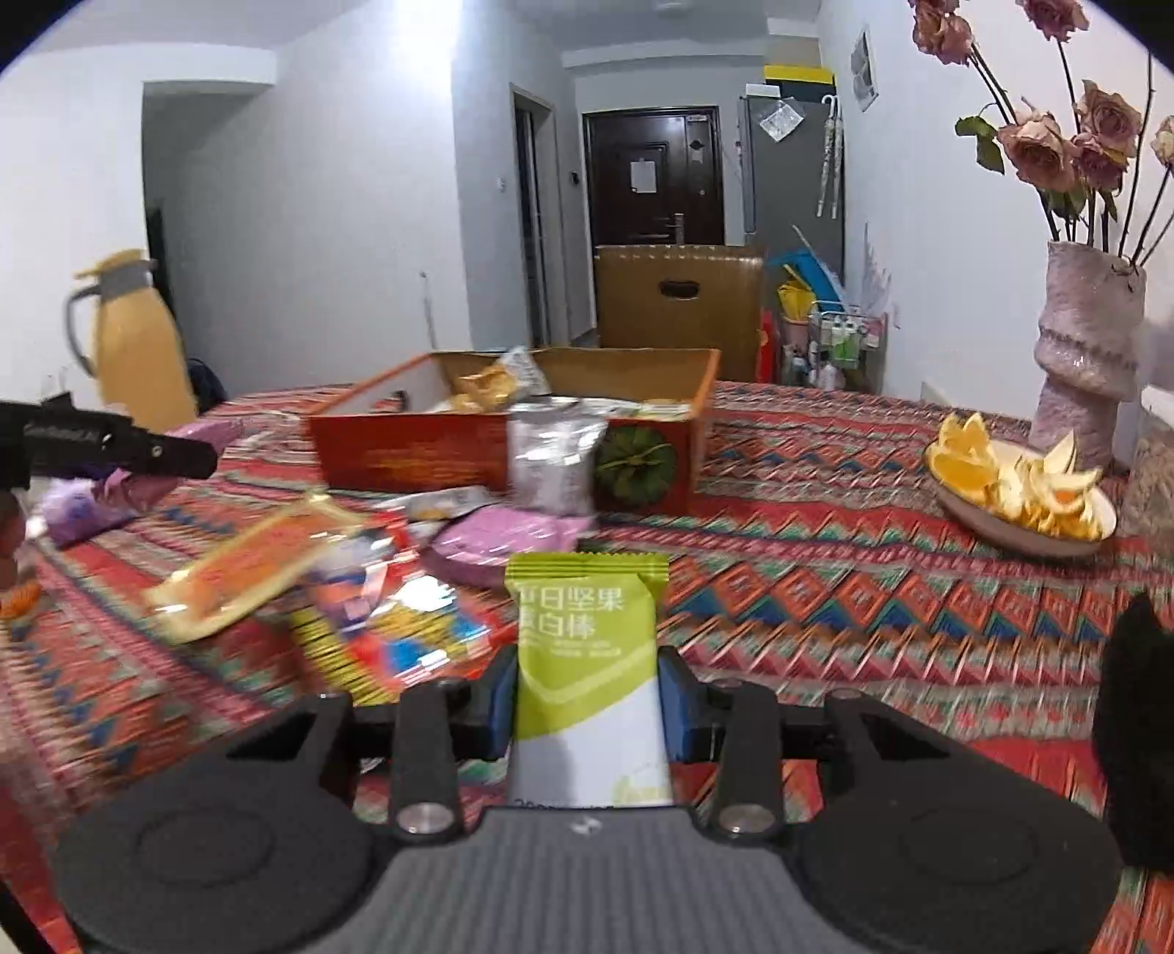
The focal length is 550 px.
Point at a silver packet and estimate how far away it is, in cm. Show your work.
Location: (555, 461)
Edge pixels: (509, 448), (593, 462)
Size in the image = sqrt((593 - 509)**2 + (462 - 448)**2) = 85 px
Real size ~ 5.8 cm
Depth = focal length * real size / size in the image = 550 * 5.8 / 85 = 37.5 cm
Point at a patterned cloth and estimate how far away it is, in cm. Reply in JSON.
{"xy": [843, 573], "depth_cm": 30.1}
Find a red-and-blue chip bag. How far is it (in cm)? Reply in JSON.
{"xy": [396, 630], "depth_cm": 24.6}
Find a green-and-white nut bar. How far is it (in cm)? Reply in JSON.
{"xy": [587, 660], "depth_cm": 13.0}
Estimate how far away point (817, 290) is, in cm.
225.6
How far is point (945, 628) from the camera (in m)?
0.249
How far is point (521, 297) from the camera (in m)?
3.418
